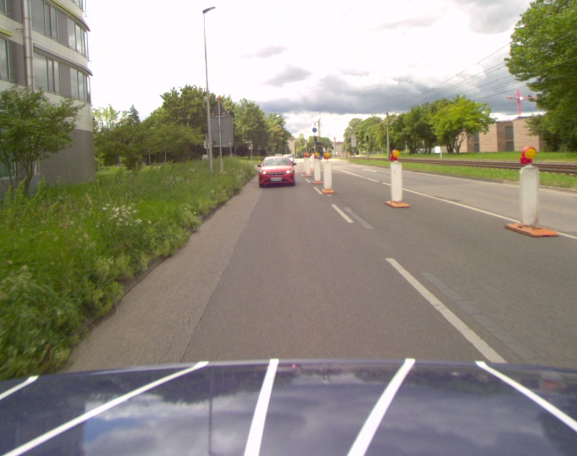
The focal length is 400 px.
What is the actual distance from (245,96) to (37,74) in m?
51.7

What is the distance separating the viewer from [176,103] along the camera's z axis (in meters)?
60.6

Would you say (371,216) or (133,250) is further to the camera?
(371,216)

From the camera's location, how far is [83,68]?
2532 centimetres

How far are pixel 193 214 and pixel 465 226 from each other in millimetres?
6023

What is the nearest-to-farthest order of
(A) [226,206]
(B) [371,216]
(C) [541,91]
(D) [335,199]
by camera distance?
(B) [371,216]
(A) [226,206]
(D) [335,199]
(C) [541,91]

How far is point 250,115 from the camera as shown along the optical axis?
7061 centimetres

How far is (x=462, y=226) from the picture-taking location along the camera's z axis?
8.65 meters

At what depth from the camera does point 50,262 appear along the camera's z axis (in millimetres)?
3746

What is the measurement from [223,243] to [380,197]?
7.73 meters

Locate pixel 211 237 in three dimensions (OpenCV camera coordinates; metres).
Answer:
(-1.59, 0.17, 8.32)

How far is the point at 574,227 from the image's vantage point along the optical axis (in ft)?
27.1

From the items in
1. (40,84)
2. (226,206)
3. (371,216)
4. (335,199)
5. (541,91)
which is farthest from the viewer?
(541,91)

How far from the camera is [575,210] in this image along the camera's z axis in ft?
32.5

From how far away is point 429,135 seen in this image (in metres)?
69.7

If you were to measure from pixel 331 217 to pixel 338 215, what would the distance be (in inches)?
12.8

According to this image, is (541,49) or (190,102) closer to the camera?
(541,49)

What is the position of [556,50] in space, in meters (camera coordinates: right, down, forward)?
(18.45, -12.18, 26.64)

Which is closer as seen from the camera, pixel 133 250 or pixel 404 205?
pixel 133 250

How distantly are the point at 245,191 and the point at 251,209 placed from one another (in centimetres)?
545

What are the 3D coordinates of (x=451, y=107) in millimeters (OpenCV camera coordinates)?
(22196, -16463, 53664)

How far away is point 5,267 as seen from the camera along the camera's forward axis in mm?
3547

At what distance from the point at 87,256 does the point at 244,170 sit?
19036mm
